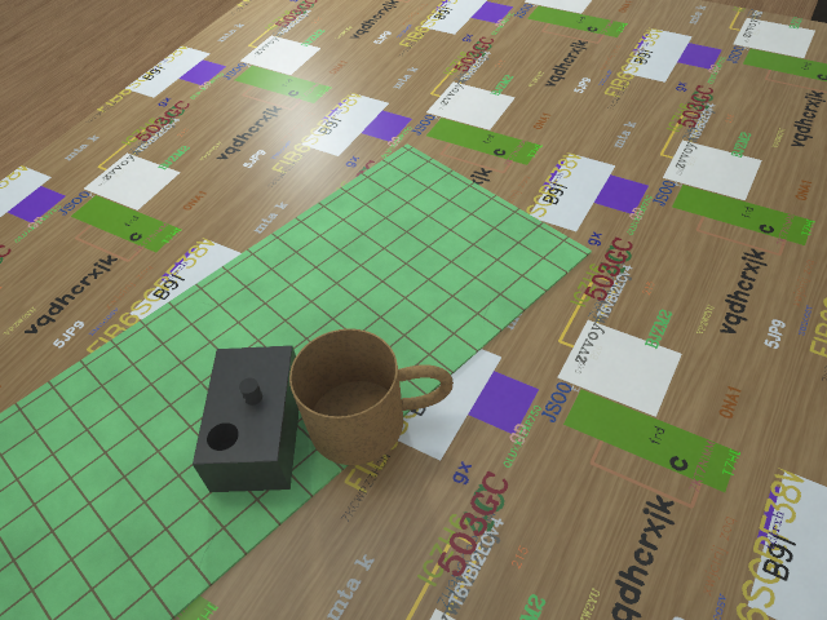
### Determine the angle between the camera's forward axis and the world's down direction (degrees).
40°

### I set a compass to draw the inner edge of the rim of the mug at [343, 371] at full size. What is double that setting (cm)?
7.8 centimetres

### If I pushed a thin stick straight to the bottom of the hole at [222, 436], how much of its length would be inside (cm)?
2.6 centimetres

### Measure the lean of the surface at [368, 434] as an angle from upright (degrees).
1°

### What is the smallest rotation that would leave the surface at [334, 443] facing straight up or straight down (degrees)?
89°

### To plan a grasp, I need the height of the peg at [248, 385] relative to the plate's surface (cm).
1.7 centimetres

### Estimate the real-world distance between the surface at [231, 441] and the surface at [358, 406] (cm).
10.5 centimetres

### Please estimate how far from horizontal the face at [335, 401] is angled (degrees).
0°

